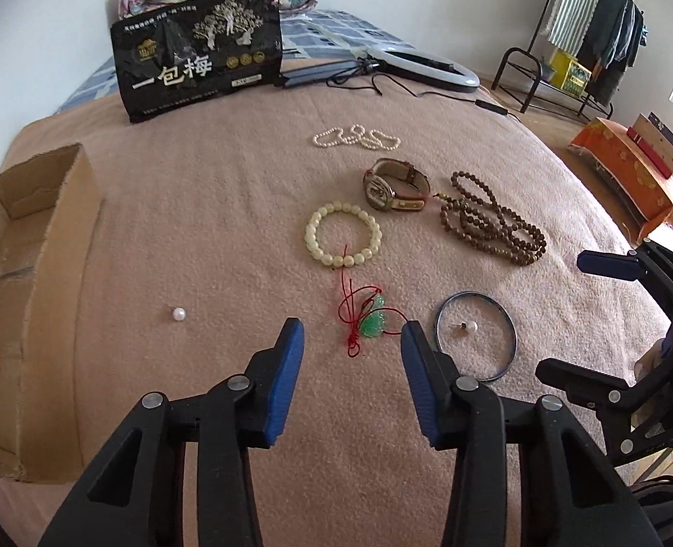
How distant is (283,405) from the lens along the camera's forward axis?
0.08m

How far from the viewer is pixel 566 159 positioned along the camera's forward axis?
113.4cm

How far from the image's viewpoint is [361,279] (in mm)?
202

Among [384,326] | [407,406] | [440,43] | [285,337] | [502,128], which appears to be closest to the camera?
[285,337]

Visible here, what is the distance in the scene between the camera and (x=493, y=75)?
5.207ft

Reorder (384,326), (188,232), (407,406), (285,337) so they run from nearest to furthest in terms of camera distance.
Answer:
(285,337), (407,406), (384,326), (188,232)

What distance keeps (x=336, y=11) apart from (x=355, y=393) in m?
1.61

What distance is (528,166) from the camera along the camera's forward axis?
33.0cm

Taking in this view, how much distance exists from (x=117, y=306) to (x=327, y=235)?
0.548ft

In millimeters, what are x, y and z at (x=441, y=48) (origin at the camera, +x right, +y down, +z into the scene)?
(663, -1428, 1392)

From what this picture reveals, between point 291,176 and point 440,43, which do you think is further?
point 440,43

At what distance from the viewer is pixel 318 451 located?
0.14 meters

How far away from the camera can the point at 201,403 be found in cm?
7.7

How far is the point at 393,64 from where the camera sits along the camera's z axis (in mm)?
436

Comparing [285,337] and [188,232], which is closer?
[285,337]

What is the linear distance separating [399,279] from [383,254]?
23 mm

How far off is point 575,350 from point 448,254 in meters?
0.15

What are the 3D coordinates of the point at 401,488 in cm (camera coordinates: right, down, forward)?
(3.4, 12.2, 13.1)

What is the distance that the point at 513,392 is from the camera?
166 millimetres

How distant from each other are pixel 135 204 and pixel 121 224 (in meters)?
0.03

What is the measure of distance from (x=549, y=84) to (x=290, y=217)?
6.942 feet

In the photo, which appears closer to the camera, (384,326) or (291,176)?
(384,326)

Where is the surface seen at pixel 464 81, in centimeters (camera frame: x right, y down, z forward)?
(24.5, -36.5, 43.7)
